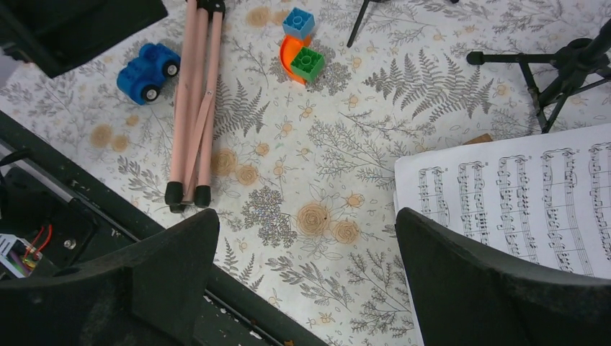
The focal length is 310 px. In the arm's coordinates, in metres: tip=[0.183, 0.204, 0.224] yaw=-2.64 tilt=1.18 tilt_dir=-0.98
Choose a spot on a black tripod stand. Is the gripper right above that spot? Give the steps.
Black tripod stand: at (580, 60)
Going straight down, the gripper lands at: (348, 247)
Offset right in the picture: about 0.219 m
Offset up in the picture: about 0.151 m
Picture right, in the arm's axes = (cos(yaw), sin(yaw)) = (cos(-2.64), sin(-2.64)) = (-0.877, -0.481)
Picture up, in the arm's axes = (-sin(yaw), cos(yaw)) = (0.481, -0.877)
Move = offset right * picture right + offset up * picture up = 0.219 * (-0.877, -0.481) + 0.151 * (0.481, -0.877) = (-0.119, -0.238) m
Target = tip + move = (0.183, 0.204) + (-0.119, -0.238) = (0.064, -0.034) m
Distance to move = sqrt((-0.119)^2 + (-0.238)^2) = 0.266 m
Lined up (within 0.02 m)? 0.266 >= 0.02, so no
